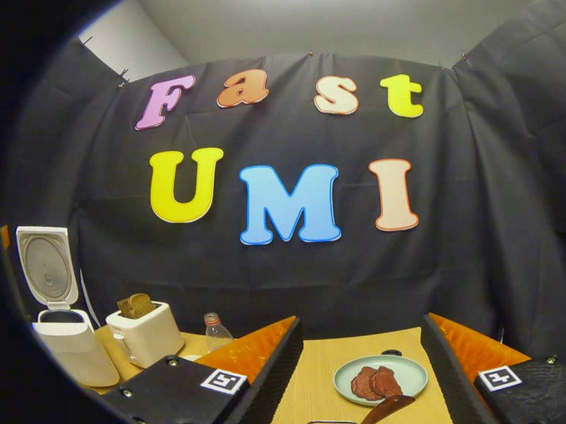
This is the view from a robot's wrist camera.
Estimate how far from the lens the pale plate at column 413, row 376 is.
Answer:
34.9cm, roughly.
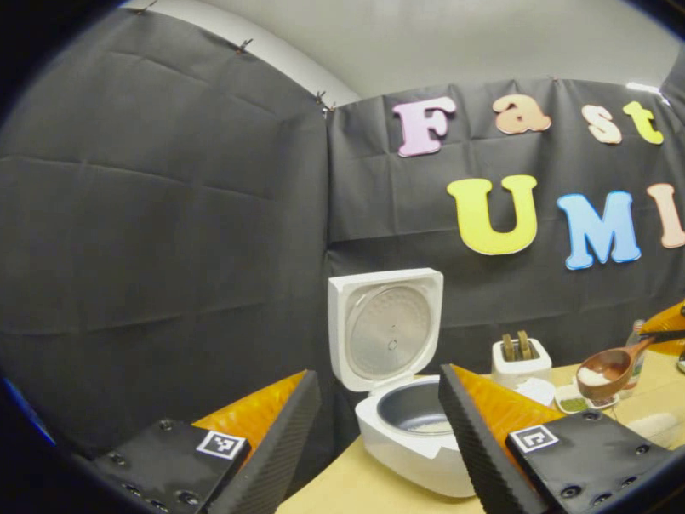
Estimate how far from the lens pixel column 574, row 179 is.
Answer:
70.6cm, roughly.
